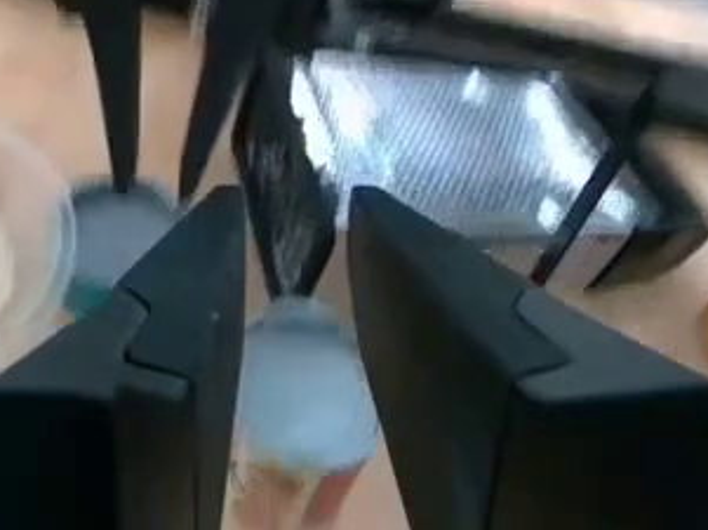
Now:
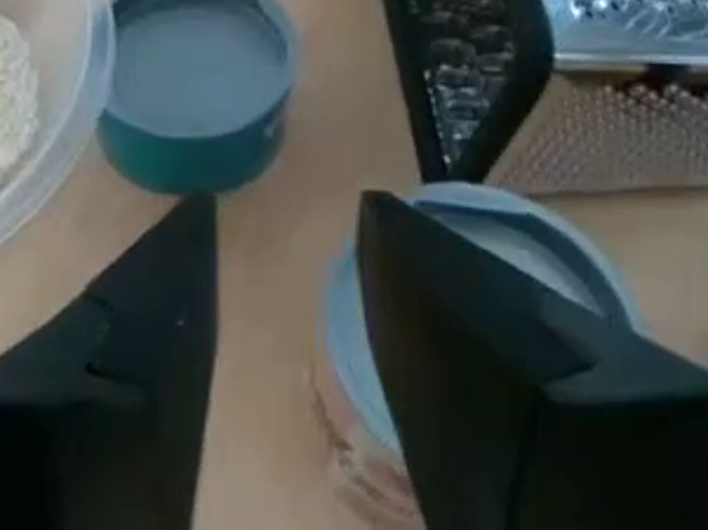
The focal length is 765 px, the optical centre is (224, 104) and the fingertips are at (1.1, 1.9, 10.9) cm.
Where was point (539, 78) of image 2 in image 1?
[331, 236]
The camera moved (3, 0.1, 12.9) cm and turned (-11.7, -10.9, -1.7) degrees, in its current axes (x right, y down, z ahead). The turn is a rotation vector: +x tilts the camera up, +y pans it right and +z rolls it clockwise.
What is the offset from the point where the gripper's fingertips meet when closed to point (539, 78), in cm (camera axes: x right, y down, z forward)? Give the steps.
Match in image 1: (331, 236)
Lens distortion: small
Corrected for the turn = (331, 236) rotated by (11.7, 10.9, 1.7) degrees = (481, 86)
Shift in x = 481 - 539 = -58 px
Pixels from centre = 481 - 224 = 257 px
Depth = (focal length · move right - pixels from centre · move ahead) / shift = (765 · 3 - 257 · 12.9) / (-58) = (2295 - 3315.3) / (-58) = -1020.3 / (-58) = 17.6 cm
Right of the camera = (x - centre x) · depth / focal length = (539 - 224) · 17.6 / 765 = 7.2 cm
Down from the camera = (y - centre y) · depth / focal length = (78 - 104) · 17.6 / 765 = -0.6 cm
From the fingertips = (right, down, depth) - fingertips = (7.2, -0.6, 17.6) - (1.1, 1.9, 10.9) = (6.1, -2.5, 6.7) cm
Between the fingers? no
